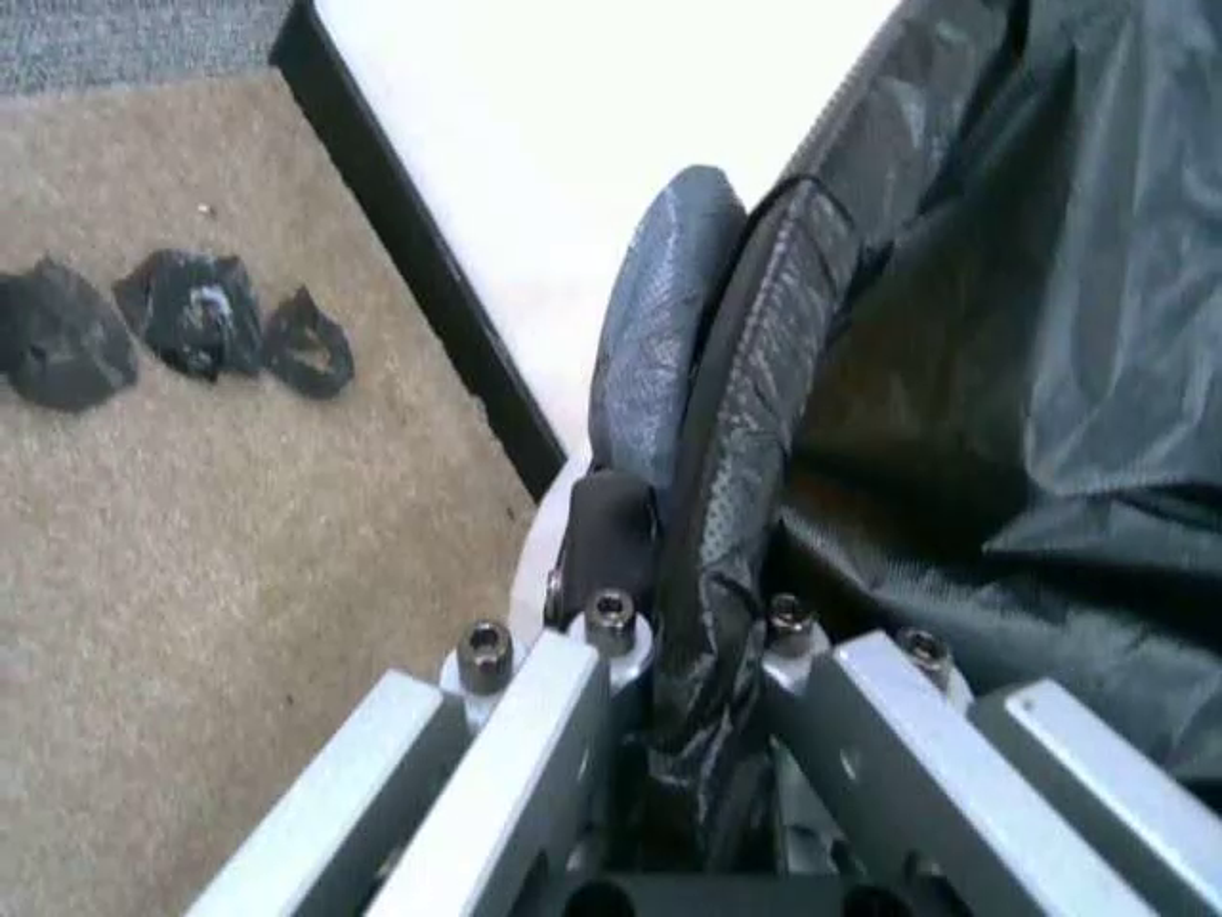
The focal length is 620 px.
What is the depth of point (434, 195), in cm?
50.0
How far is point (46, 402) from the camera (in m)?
0.325
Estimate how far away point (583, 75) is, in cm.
41.8
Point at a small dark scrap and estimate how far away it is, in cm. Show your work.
Location: (308, 354)
Edges: (280, 377), (335, 322)
Apparent size = sqrt((335 - 280)^2 + (377 - 322)^2) = 78 px
Physical size: about 5.4 cm
Depth = focal length * physical size / apparent size = 620 * 5.4 / 78 = 42.9 cm
